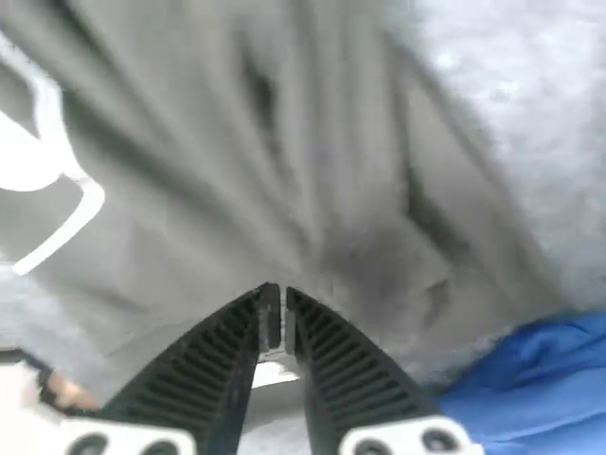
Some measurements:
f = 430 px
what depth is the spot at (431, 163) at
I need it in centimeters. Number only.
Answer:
14.1
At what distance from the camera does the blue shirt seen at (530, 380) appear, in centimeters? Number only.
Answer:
15.1
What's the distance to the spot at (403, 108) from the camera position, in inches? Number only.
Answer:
5.3
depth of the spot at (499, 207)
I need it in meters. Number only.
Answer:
0.151
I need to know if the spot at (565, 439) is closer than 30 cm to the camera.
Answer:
Yes.
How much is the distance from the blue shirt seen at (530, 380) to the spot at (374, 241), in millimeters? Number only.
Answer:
73
